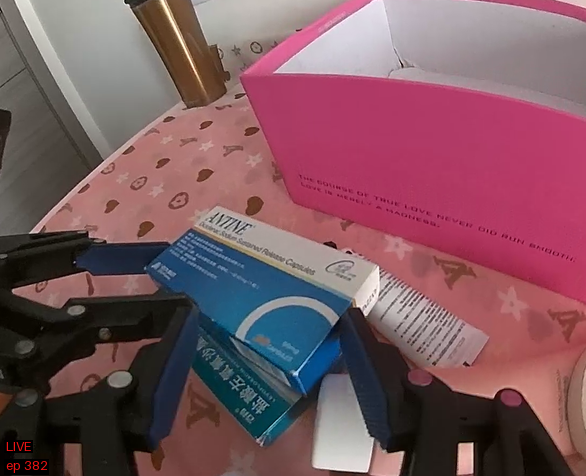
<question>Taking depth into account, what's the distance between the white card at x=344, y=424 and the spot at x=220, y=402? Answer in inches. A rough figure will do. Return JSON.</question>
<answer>{"value_in": 3}</answer>
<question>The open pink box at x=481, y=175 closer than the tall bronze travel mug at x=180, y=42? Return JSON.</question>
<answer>{"value": true}</answer>
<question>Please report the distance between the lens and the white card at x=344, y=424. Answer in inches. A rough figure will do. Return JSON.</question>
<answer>{"value_in": 4}</answer>
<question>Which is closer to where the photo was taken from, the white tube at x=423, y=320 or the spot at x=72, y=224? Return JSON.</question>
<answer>{"value": "white tube at x=423, y=320"}</answer>
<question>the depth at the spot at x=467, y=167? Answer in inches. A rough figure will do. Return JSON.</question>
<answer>{"value_in": 5}</answer>
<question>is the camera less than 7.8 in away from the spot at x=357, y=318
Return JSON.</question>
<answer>{"value": true}</answer>
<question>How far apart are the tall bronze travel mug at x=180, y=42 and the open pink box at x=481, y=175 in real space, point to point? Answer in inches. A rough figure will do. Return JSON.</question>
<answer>{"value_in": 16}</answer>
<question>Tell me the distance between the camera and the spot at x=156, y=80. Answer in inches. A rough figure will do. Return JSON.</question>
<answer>{"value_in": 27}</answer>
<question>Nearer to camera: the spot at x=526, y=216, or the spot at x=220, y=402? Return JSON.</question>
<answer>{"value": "spot at x=526, y=216"}</answer>
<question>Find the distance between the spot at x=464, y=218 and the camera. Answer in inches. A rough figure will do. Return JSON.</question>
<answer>{"value_in": 6}</answer>
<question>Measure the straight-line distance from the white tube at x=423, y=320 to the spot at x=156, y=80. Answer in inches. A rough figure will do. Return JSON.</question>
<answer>{"value_in": 31}</answer>
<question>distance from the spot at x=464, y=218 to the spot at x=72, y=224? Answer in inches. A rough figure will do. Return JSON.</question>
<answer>{"value_in": 14}</answer>
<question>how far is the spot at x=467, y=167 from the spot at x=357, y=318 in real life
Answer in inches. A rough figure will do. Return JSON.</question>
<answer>{"value_in": 3}</answer>
